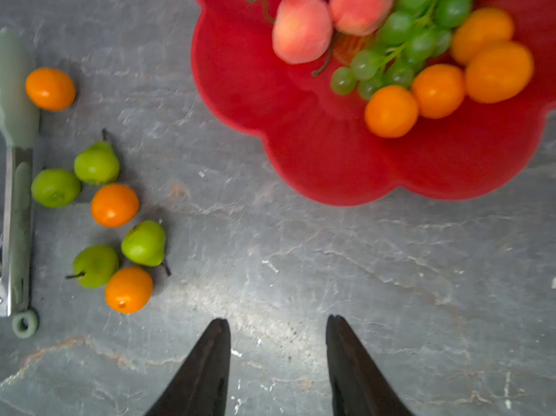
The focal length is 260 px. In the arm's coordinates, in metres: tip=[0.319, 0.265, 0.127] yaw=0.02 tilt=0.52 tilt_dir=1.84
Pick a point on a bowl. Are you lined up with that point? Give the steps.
Bowl: at (315, 159)
Spot straight below the gripper: (300, 255)
Gap right in the image: about 0.013 m
Gap up in the image: about 0.068 m
Image right, in the arm's axes = (cos(yaw), sin(yaw)) = (cos(0.02), sin(0.02)) = (1.000, 0.020)
Image up, in the arm's axes = (-sin(yaw), cos(yaw)) = (-0.020, 1.000)
Move = gap right * image right + gap up * image up = 0.013 * (1.000, 0.020) + 0.068 * (-0.020, 1.000) = (0.012, 0.068) m
Goal = tip + move = (0.319, 0.265) + (0.012, 0.068) = (0.331, 0.333) m
Length of the move = sqrt(0.012^2 + 0.068^2) = 0.069 m
Lined up (within 0.02 m)? 0.069 >= 0.02, so no
